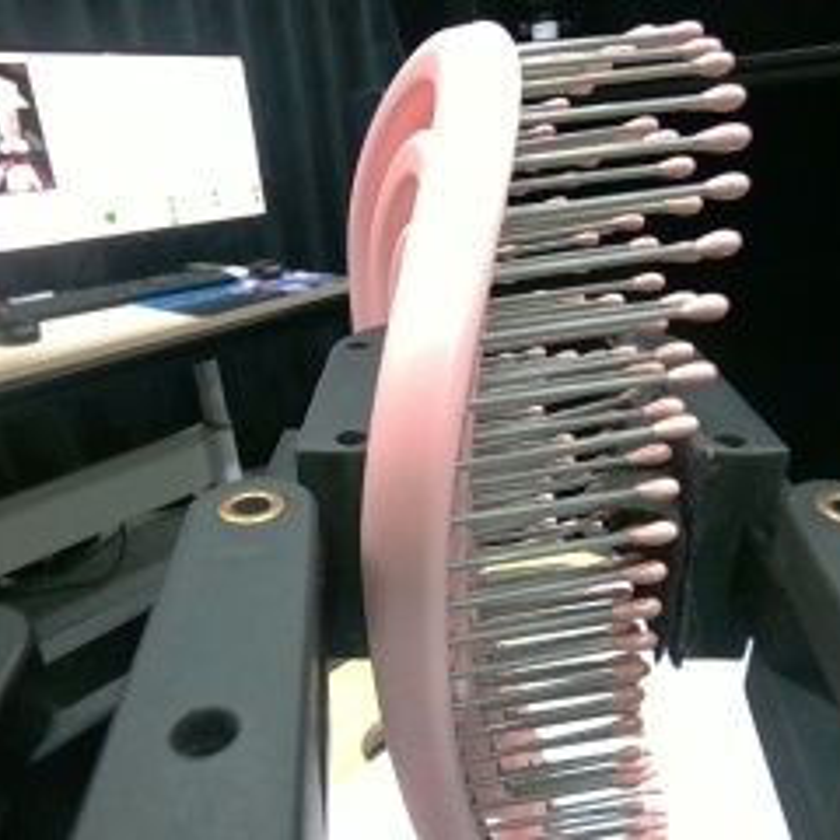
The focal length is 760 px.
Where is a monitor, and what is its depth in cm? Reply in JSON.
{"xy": [106, 145], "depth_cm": 146.6}
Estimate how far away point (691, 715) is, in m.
0.433
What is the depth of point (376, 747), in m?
0.439
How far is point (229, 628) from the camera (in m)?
0.061
